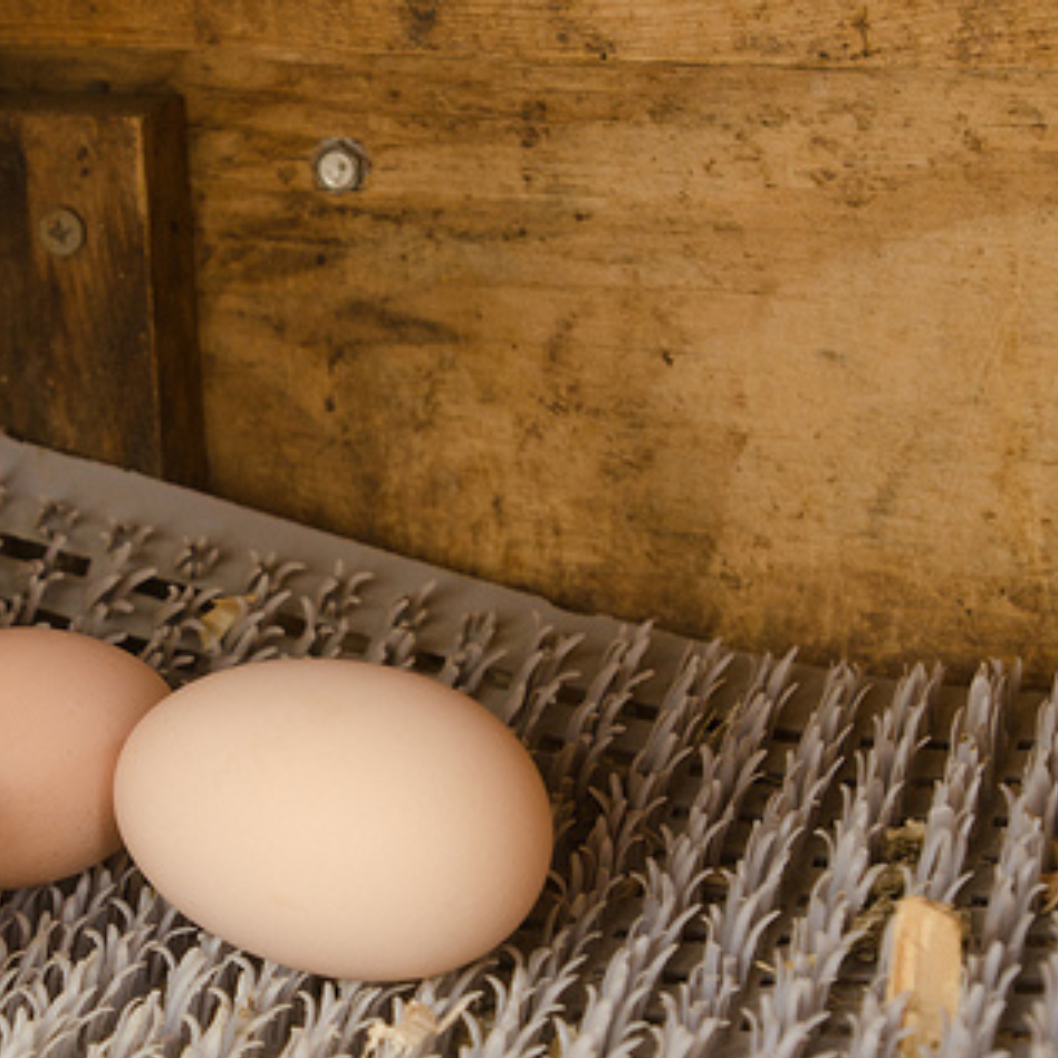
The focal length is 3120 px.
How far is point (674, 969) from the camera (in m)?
0.491
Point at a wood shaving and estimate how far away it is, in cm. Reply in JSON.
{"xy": [925, 979], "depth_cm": 46.8}
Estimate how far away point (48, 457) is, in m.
0.602
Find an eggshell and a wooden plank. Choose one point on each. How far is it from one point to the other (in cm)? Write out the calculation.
Eggshell: at (336, 818), depth ≈ 47.1 cm
Wooden plank: at (82, 276), depth ≈ 58.4 cm
Difference in the image plane ≈ 10.6 cm
Depth difference = 58.4 − 47.1 = 11.3 cm
Straight-line distance = √(difference in the image plane² + depth difference²) = √(10.6² + 11.3²) = 15.5 cm
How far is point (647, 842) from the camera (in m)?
0.520
